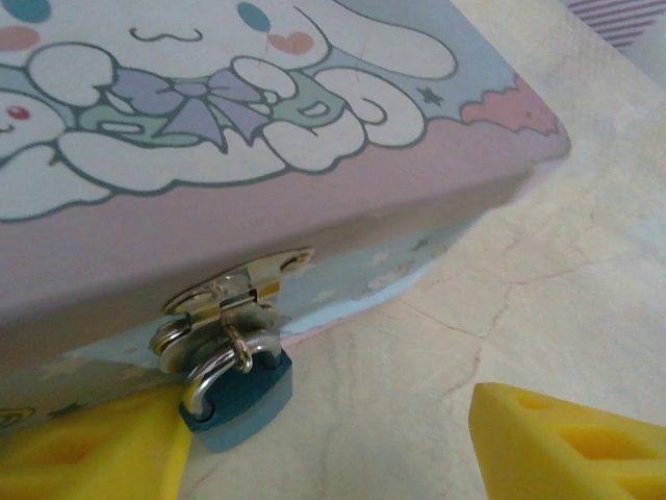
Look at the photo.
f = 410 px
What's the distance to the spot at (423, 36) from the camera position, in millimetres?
88
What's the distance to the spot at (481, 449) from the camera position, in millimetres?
88
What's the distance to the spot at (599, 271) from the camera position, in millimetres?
202
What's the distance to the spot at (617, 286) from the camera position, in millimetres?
201
